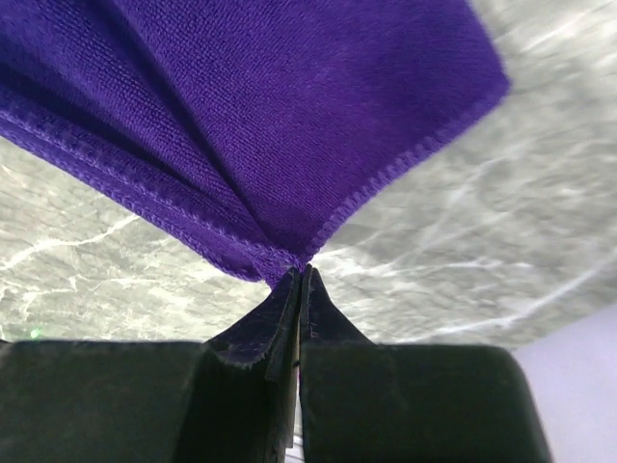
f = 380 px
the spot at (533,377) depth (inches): 9.5
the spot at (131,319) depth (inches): 8.9
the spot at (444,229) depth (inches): 6.8
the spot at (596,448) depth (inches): 7.9
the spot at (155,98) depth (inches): 5.1
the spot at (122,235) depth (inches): 7.1
